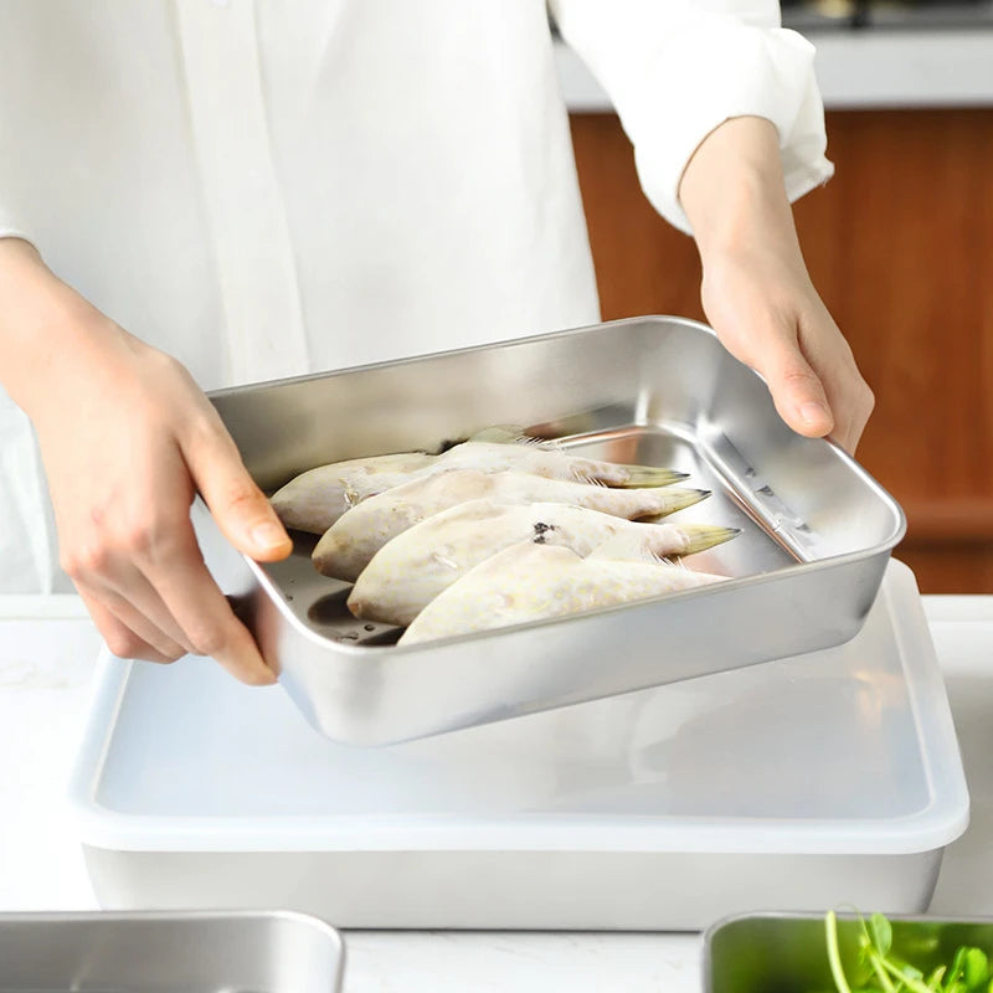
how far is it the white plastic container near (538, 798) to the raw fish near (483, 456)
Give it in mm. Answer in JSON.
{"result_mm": 152}
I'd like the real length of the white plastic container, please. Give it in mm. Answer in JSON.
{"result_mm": 328}
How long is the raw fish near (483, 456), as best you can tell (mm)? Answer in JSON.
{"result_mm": 167}
